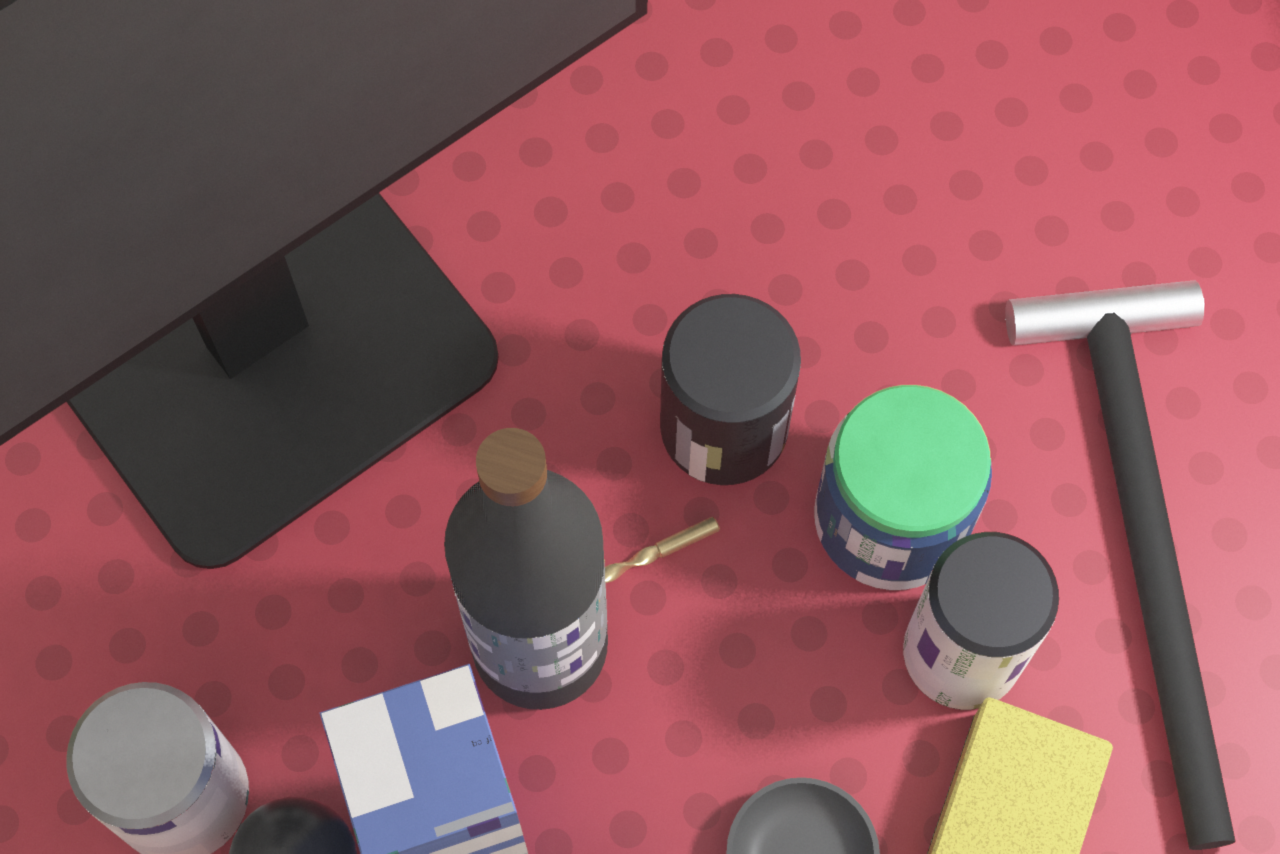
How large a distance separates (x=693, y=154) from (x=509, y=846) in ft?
1.537

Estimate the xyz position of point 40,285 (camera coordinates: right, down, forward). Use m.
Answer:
(-0.281, -0.066, 1.034)

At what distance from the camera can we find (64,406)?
1277 mm

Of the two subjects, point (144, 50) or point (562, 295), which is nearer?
point (144, 50)

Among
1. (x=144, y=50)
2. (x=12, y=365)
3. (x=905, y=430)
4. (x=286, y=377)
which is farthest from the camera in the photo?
(x=286, y=377)

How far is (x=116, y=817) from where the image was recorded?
108.4 cm

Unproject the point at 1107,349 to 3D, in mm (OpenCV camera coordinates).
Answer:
(268, -44, 1264)

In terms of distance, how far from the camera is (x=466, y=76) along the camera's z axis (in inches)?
45.05

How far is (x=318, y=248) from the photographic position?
4.270 ft

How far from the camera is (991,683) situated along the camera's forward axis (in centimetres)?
115.7

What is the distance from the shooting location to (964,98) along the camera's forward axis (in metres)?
1.349

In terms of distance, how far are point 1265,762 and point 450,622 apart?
0.454 meters

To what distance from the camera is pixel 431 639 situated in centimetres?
122.8

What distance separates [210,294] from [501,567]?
249mm

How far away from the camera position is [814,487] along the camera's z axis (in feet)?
4.134

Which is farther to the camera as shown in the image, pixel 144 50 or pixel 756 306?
pixel 756 306

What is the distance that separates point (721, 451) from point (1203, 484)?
0.932 feet

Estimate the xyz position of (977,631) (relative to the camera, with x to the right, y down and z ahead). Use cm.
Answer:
(16.9, 10.2, 110.4)

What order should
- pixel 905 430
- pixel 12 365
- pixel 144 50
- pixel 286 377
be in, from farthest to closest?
pixel 286 377
pixel 905 430
pixel 12 365
pixel 144 50

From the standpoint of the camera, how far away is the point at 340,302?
128.9 cm

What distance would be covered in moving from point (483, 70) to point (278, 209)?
130 mm

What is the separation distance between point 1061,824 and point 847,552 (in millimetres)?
183

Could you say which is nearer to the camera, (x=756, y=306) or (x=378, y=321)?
(x=756, y=306)
